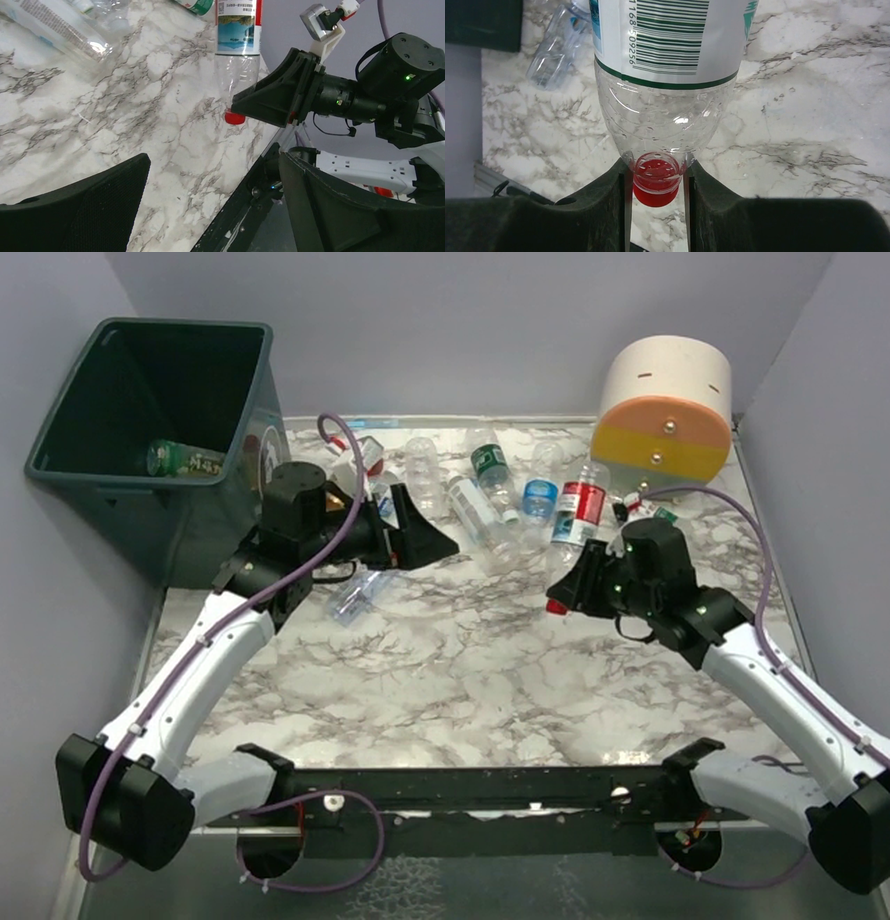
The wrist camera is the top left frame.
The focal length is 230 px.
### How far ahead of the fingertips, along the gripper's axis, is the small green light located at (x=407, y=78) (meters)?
0.122 meters.

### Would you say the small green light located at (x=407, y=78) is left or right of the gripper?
Right.

